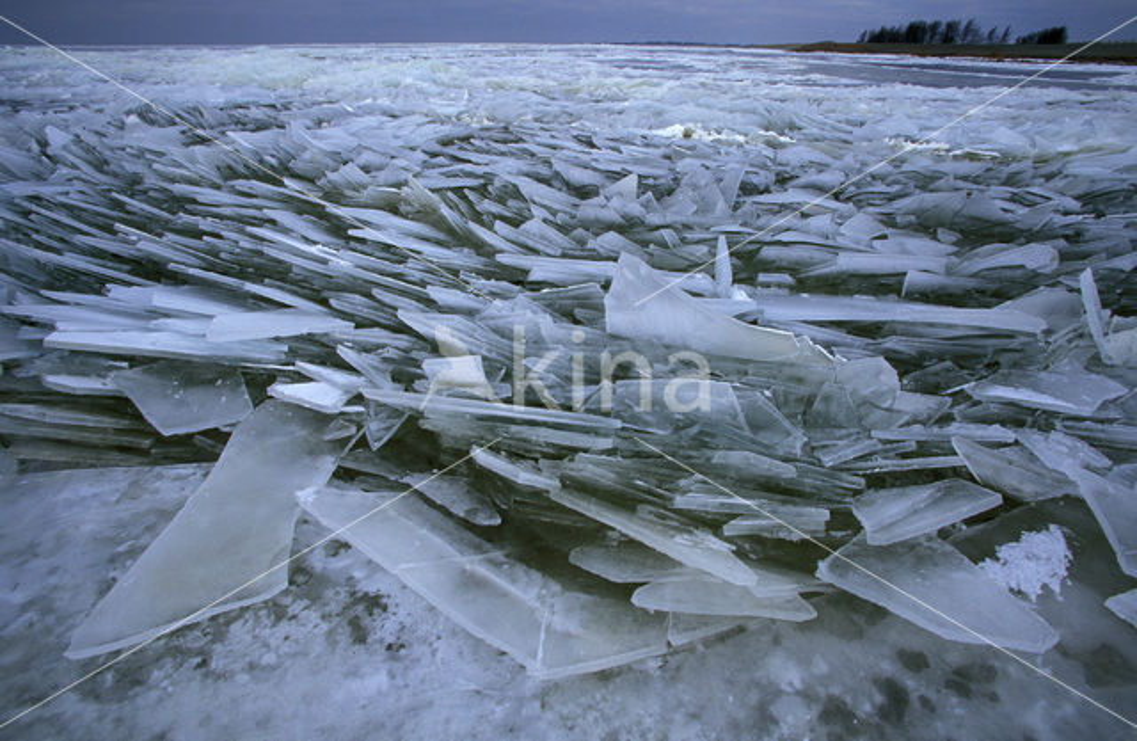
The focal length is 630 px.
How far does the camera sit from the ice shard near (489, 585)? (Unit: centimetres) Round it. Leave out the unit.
107
